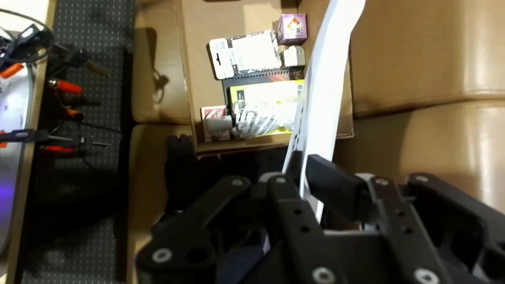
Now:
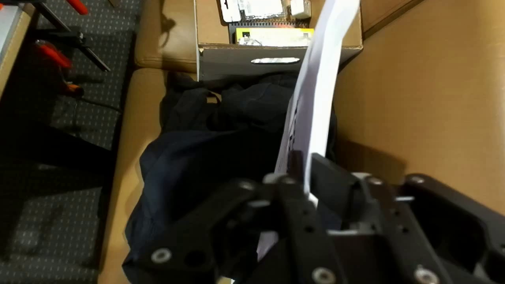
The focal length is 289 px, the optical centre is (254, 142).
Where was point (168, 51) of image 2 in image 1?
[164, 107]
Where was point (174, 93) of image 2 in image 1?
[176, 163]
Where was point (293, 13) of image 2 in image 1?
[287, 64]
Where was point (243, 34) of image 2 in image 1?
[237, 92]
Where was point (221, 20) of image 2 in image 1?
[214, 76]
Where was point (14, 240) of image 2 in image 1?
[42, 259]
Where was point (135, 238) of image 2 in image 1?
out of view
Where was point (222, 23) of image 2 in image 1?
[216, 78]
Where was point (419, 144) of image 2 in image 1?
hidden
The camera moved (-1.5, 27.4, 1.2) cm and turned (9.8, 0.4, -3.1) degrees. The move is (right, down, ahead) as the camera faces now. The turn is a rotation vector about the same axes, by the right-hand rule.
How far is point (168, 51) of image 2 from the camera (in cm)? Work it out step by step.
Same point in image 1: (164, 107)
Lens distortion: small
With the camera's turn undone = (164, 107) rotated by (-9.8, -0.4, 3.1) degrees = (163, 152)
Parallax in y = 152 - 51 = 101 px
Pixels from centre = 152 - 142 = 10 px
Depth = (focal length * move down - pixels from centre * move ahead) / parallax = (289 * 27.4 - 10 * 1.2) / 101 = (7918.6 - 12) / 101 = 7906.6 / 101 = 78.3 cm
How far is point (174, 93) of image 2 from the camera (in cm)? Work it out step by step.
Same point in image 1: (176, 163)
Lens distortion: small
With the camera's turn undone = (176, 163) rotated by (-9.8, -0.4, 3.1) degrees = (169, 209)
Parallax in y = 209 - 93 = 116 px
Pixels from centre = 209 - 142 = 67 px
Depth = (focal length * move down - pixels from centre * move ahead) / parallax = (289 * 27.4 - 67 * 1.2) / 116 = (7918.6 - 80.4) / 116 = 7838.2 / 116 = 67.6 cm
